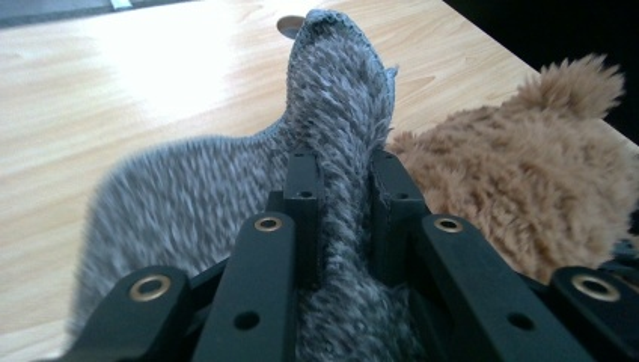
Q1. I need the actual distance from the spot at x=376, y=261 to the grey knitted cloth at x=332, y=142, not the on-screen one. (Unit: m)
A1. 0.037

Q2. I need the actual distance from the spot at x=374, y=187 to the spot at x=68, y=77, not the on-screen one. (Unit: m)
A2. 0.305

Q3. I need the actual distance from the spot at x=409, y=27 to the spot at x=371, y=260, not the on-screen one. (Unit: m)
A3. 0.417

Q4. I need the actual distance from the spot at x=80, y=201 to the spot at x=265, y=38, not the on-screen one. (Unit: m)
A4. 0.240

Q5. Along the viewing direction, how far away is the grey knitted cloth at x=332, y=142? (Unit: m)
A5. 0.100

